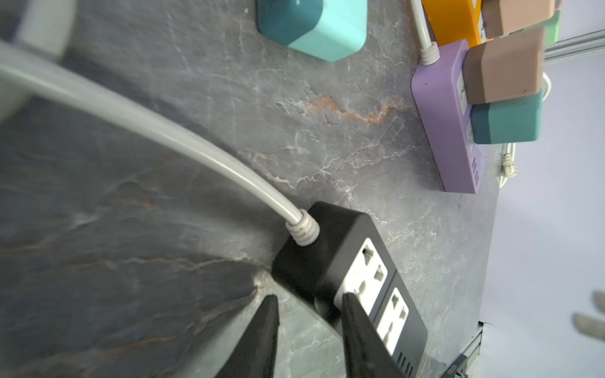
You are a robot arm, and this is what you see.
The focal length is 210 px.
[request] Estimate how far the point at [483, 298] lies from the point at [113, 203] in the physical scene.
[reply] About 77.9 centimeters apart.
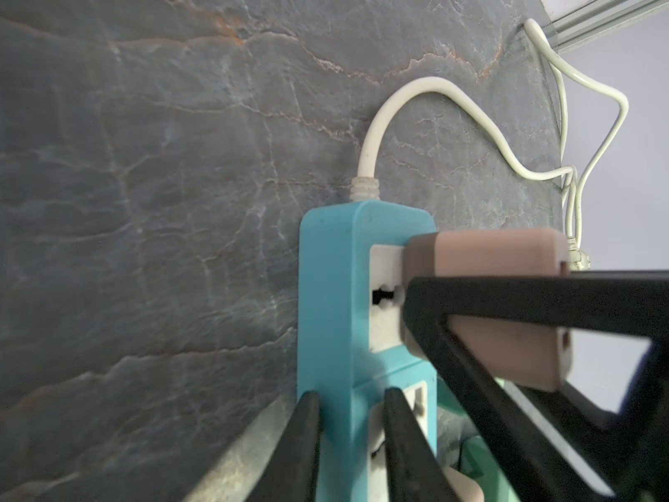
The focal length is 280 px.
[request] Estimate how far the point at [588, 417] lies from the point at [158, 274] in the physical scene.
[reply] About 13.6 centimeters apart.
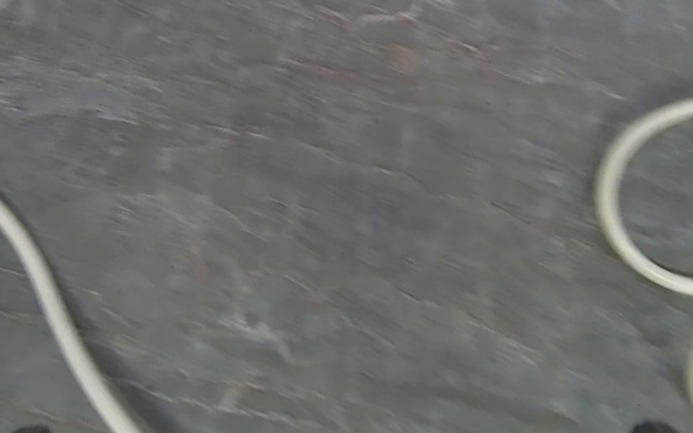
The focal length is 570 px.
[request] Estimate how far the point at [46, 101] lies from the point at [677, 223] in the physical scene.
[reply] About 33.3 centimeters apart.
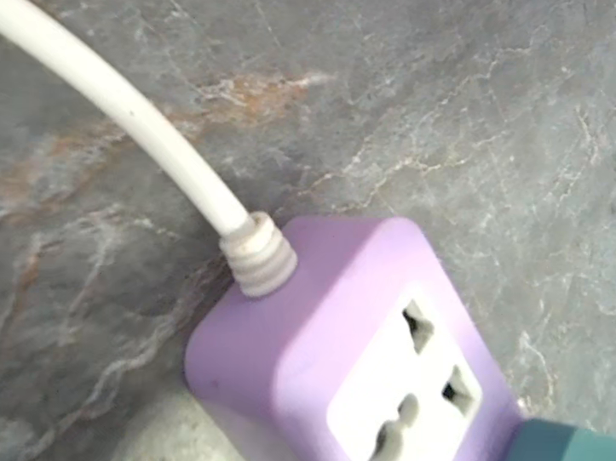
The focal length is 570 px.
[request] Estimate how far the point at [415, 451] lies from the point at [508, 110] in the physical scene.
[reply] About 11.9 centimeters apart.
